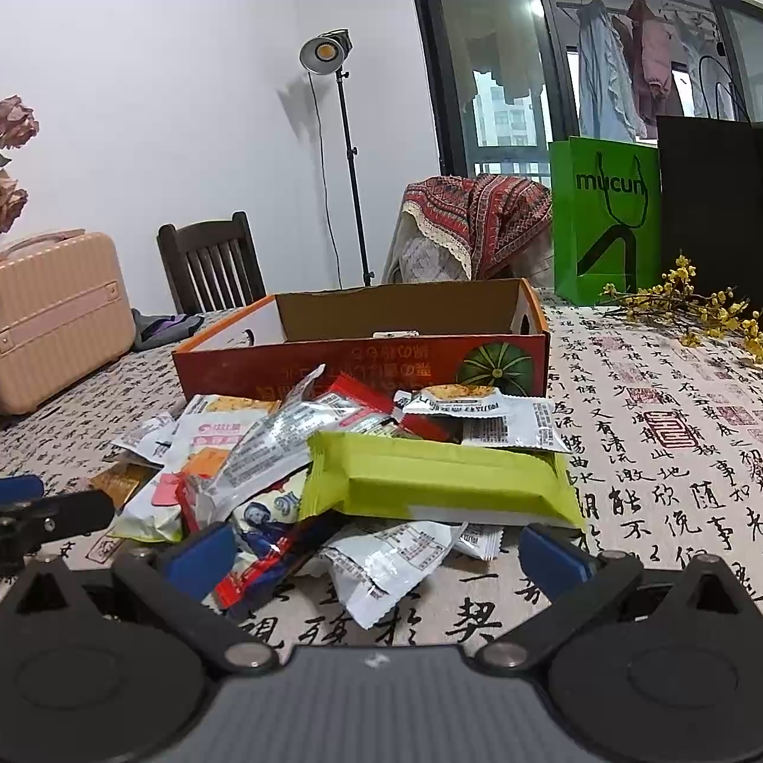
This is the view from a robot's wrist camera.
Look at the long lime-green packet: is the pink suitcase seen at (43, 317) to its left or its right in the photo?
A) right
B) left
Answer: B
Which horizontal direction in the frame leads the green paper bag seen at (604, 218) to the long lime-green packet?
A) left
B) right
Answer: A
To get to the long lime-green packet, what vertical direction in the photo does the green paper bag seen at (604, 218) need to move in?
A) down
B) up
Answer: A
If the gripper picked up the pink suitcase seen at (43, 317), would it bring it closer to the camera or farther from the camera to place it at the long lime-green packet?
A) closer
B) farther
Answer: A
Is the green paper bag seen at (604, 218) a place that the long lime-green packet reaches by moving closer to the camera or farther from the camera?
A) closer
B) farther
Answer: B
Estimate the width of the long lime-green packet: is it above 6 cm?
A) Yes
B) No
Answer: B
